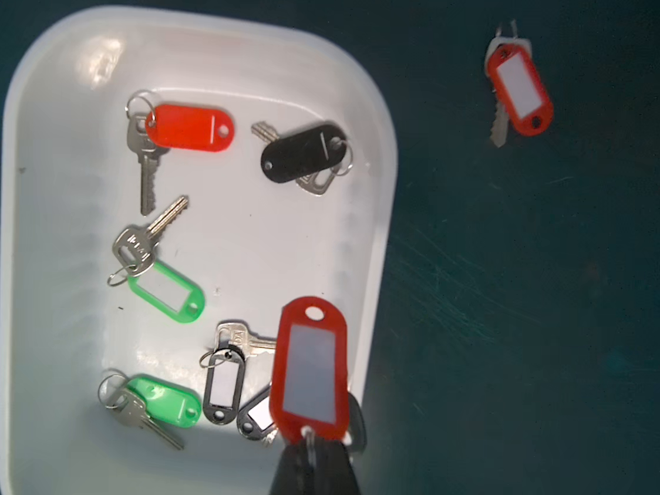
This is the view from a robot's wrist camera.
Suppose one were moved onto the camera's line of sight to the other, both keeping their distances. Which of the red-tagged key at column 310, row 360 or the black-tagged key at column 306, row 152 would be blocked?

the black-tagged key

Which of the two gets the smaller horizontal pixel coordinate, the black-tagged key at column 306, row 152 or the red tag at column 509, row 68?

the black-tagged key

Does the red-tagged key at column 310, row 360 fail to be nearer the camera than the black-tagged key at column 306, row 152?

no

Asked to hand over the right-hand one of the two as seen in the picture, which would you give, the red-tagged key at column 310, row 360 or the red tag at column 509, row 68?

the red tag

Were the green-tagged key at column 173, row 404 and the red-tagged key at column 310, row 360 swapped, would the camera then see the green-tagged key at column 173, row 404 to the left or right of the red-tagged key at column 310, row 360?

right

